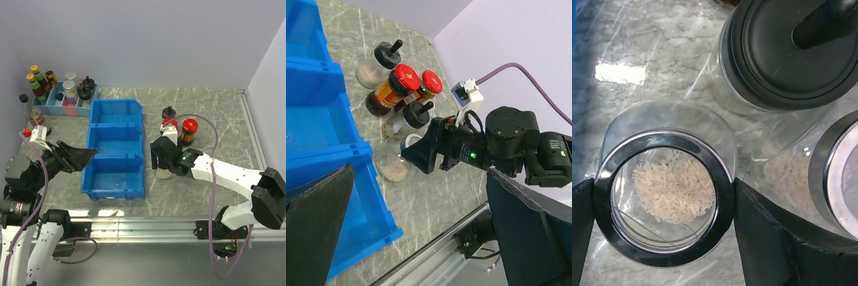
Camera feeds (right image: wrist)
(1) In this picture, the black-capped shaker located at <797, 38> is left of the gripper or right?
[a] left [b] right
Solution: b
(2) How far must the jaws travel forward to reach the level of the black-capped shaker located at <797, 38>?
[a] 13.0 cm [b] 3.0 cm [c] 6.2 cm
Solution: b
